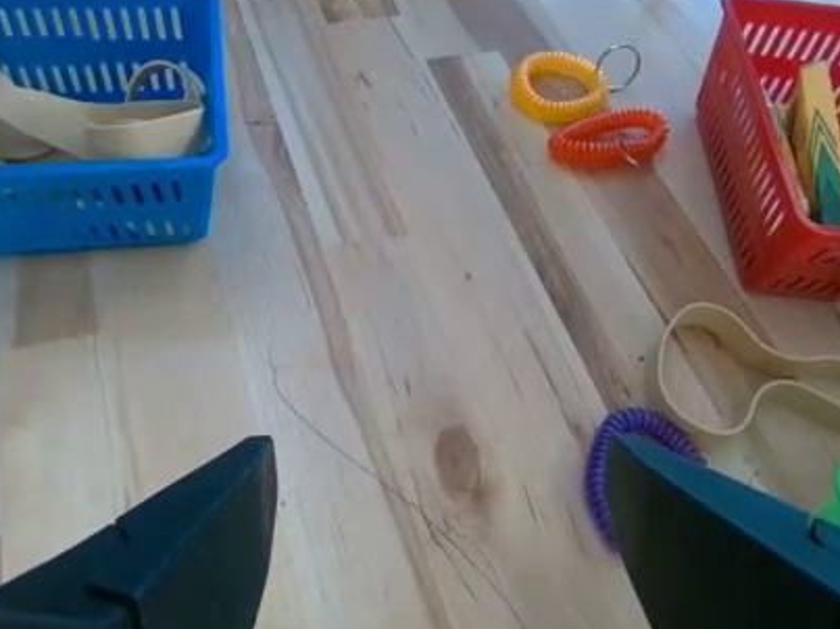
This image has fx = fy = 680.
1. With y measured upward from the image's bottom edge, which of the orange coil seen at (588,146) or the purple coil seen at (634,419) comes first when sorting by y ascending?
the purple coil
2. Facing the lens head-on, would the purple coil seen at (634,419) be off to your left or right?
left
